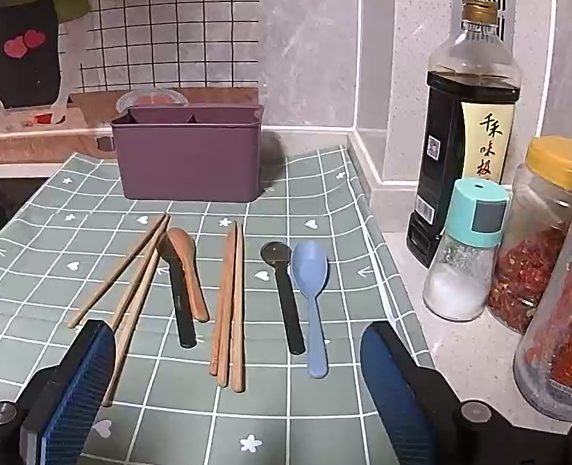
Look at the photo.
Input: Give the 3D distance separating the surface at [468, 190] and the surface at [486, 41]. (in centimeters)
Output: 14.0 centimetres
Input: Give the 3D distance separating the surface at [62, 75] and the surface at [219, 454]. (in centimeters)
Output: 61.2 centimetres
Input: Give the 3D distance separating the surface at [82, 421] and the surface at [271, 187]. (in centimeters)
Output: 51.1 centimetres
